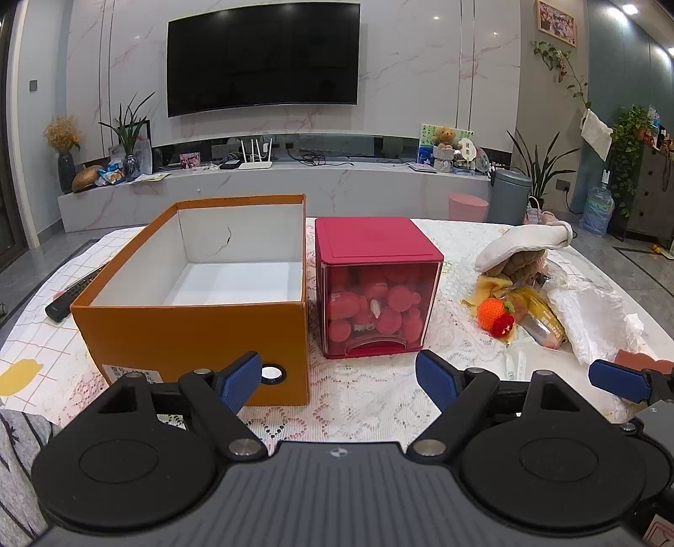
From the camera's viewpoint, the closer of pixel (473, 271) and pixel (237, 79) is pixel (473, 271).
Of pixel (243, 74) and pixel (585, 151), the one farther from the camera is pixel (585, 151).
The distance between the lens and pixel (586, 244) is 1.74 m.
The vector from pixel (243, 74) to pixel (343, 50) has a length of 0.59 m.
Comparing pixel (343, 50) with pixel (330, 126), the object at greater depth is pixel (330, 126).
